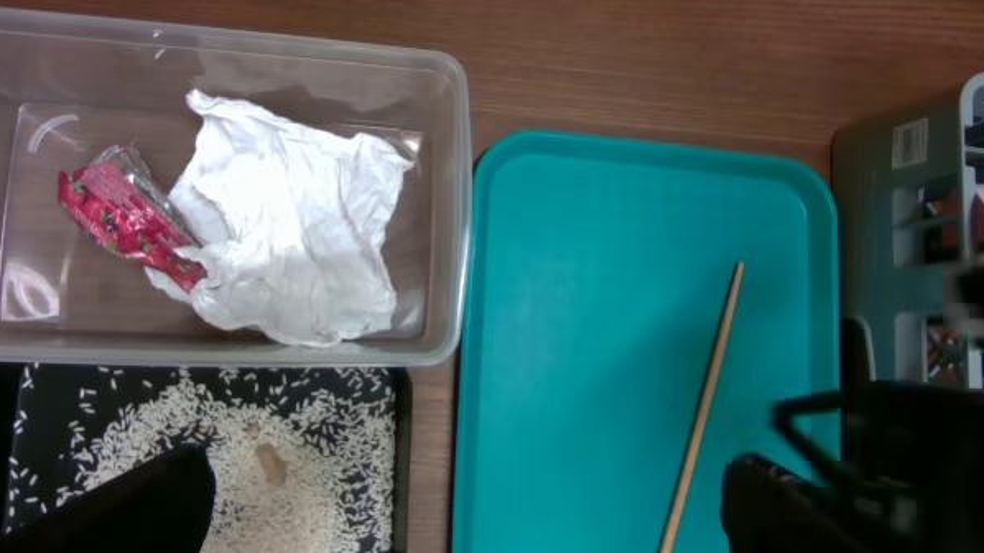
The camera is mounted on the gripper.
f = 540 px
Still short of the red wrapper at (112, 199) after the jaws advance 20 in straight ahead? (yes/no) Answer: no
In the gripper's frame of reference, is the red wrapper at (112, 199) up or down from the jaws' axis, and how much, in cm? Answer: down by 3.0 cm
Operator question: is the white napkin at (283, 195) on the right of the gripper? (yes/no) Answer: no
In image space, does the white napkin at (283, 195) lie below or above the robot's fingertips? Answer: above
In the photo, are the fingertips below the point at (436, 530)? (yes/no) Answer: no
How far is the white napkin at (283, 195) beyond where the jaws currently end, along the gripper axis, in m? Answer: ~0.292 m
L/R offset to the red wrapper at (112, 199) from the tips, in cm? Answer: left by 23.3 cm
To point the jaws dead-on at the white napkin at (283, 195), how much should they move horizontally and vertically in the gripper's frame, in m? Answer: left by 0.132 m, down by 0.036 m
